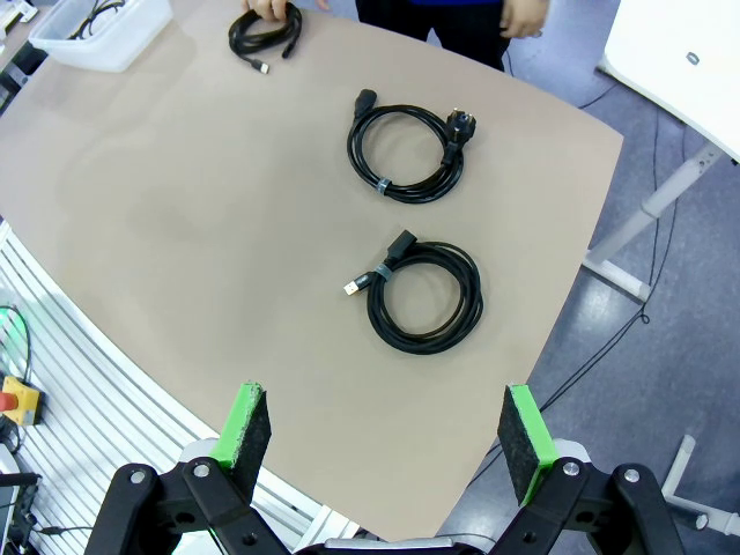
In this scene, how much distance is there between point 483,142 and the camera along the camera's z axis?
19.74 inches

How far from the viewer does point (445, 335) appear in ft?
1.396

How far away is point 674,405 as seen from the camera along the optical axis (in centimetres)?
116.7

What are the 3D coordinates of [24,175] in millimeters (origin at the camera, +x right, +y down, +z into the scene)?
(-666, -215, 582)

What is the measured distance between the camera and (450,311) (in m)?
0.449

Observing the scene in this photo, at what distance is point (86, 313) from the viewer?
1.605 ft

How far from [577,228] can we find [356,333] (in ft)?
0.958

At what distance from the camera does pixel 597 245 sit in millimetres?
1231

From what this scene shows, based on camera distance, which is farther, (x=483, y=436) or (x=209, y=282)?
(x=209, y=282)

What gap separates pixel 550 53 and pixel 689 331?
135.0 cm

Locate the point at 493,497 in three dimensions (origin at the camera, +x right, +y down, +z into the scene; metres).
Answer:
(0.389, 0.677, 1.192)

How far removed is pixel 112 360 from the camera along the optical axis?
24.36 inches

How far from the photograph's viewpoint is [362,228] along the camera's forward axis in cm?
48.4

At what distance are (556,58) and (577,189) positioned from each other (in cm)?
157.9

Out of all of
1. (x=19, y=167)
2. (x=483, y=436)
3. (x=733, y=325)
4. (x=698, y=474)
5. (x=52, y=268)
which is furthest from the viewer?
(x=733, y=325)

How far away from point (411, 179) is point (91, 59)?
65.1 cm

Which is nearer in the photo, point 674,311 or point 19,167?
point 19,167

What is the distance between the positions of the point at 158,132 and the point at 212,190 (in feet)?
0.543

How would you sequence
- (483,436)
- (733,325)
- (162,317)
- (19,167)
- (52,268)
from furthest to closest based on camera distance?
(733,325), (19,167), (52,268), (162,317), (483,436)

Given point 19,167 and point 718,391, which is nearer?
point 19,167

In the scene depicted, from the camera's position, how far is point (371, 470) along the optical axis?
412mm

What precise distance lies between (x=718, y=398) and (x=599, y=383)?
0.565 m

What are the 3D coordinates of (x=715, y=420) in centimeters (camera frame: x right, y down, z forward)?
(128.3, 49.8, 112.7)
